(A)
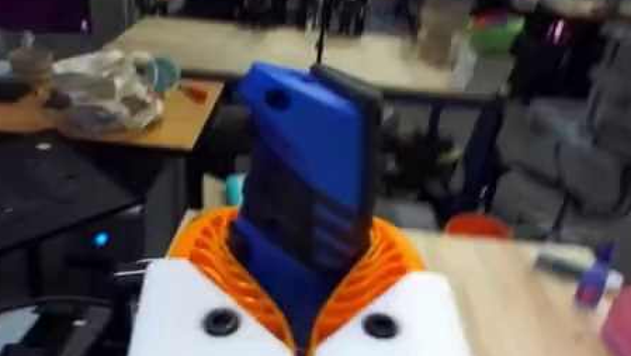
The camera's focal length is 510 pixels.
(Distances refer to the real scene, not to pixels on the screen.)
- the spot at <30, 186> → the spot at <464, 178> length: 181 cm
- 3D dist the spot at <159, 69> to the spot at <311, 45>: 92 cm
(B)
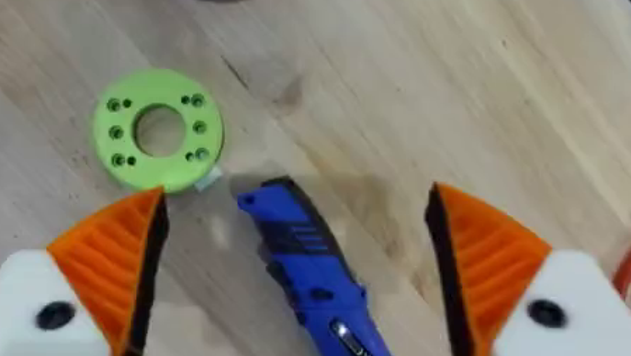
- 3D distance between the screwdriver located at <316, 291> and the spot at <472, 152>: 18 cm
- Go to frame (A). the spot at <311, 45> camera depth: 227 cm
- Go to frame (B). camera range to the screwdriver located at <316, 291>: 36 cm
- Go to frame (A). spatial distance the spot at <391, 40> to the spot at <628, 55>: 123 cm
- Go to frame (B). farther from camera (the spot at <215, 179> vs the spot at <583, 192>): The spot at <583, 192>
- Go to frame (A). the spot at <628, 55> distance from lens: 271 cm
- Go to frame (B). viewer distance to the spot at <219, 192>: 39 cm
